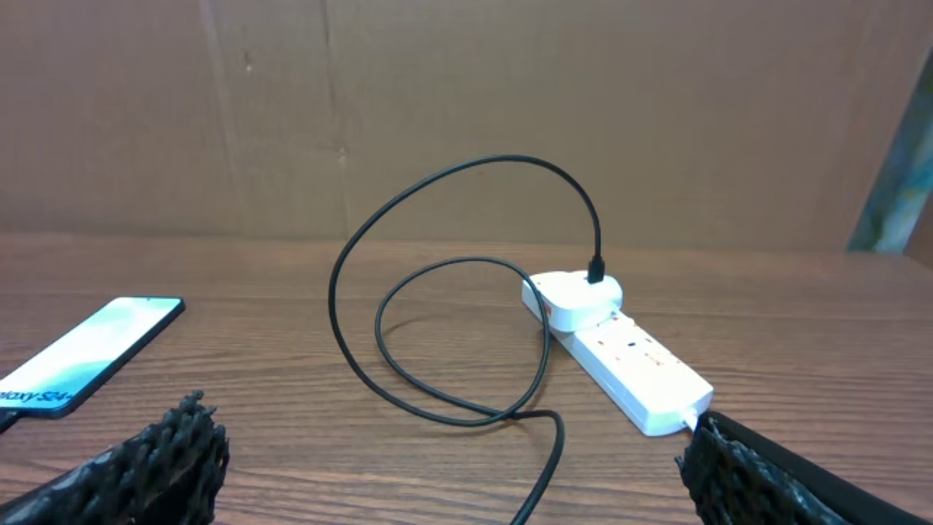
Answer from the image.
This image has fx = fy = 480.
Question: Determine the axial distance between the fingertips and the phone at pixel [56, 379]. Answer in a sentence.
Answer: Measured along the approach axis, the fingertips are short of the phone at pixel [56, 379] by 22.2cm.

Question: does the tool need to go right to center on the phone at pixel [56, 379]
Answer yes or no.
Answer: No

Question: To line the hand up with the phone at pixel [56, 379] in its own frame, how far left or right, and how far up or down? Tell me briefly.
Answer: The gripper should go 32.1cm left and 16.7cm down.

